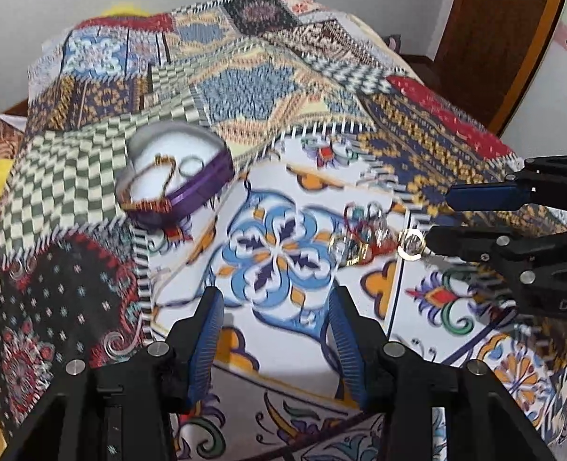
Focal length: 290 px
| pixel [407, 92] camera distance | 34.8 centimeters |
| pixel [369, 298] z-depth | 14.8 centimeters |
| front-most of pixel [200, 322], pixel [224, 153] | pixel [200, 322] |
| point-to-point distance pixel [200, 322]–pixel [369, 298] | 9.2 centimeters |
| lens-to-pixel [62, 262] distance | 19.1 centimeters |
| estimated depth of pixel [71, 210] | 22.1 centimeters |
| Euclidean pixel [71, 210]–pixel [62, 262] | 5.7 centimeters |
| depth to pixel [149, 292] | 18.5 centimeters |
